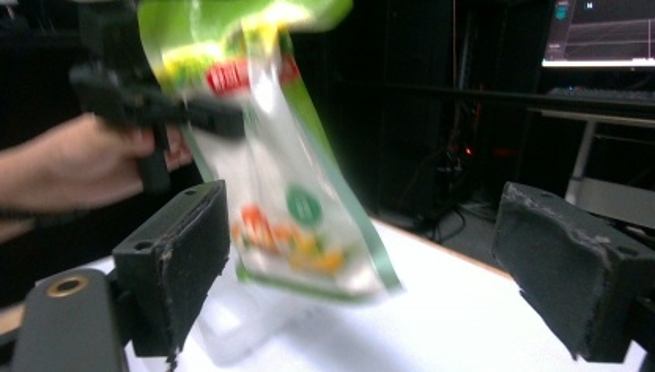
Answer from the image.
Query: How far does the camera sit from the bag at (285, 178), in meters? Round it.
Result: 0.20 meters.
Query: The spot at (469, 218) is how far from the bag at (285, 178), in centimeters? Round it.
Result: 199 centimeters.
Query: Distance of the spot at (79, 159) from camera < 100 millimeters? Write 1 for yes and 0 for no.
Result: 0
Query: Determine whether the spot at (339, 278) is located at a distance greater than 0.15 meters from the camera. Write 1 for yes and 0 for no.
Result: 1
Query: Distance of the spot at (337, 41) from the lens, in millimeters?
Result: 1570 millimeters.
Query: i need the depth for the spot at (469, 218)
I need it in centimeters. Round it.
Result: 199 centimeters.
